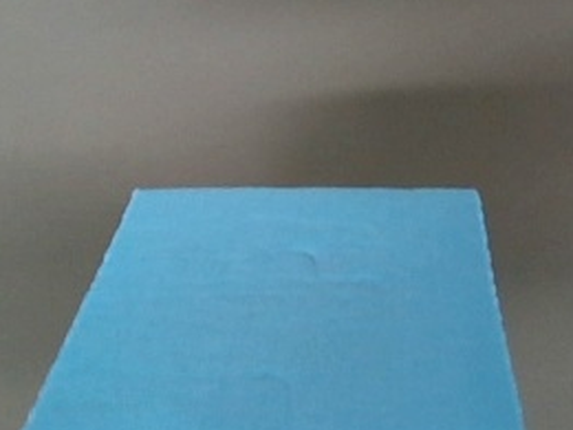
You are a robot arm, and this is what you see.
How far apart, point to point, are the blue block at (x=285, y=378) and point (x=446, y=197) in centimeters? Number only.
5.0
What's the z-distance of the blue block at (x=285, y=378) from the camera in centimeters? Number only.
12.0
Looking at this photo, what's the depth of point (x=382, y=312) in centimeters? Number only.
13.0
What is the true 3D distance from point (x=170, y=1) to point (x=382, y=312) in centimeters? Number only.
13.0
